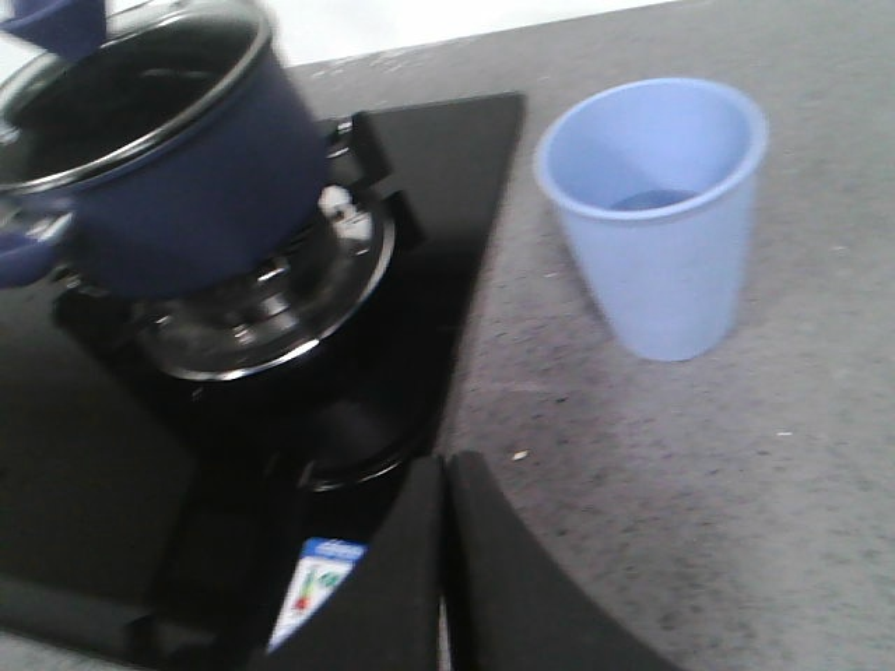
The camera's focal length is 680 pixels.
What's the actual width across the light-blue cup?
about 3.1 in
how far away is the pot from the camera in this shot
about 11.0 in
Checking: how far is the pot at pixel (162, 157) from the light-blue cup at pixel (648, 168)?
about 8.1 in
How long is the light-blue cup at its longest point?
about 4.5 in
